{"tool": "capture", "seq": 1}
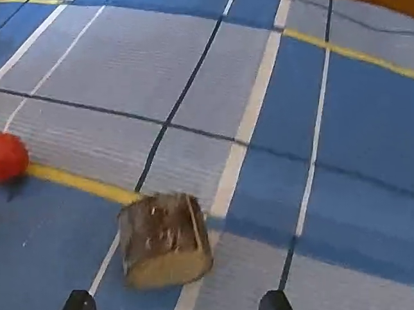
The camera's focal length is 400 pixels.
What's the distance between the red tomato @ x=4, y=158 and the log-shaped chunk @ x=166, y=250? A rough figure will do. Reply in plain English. Around 10 centimetres.
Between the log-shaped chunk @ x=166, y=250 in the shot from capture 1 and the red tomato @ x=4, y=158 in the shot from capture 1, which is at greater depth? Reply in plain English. My answer is the red tomato.
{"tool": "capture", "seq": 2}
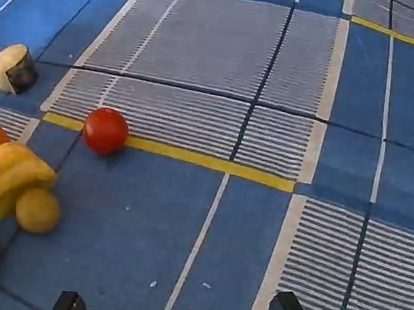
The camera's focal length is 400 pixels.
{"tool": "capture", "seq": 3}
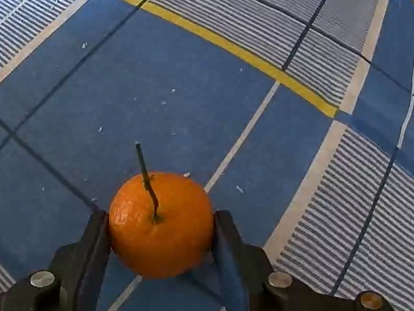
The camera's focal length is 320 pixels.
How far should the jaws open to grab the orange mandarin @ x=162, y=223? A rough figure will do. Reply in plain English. Approximately 4 centimetres.
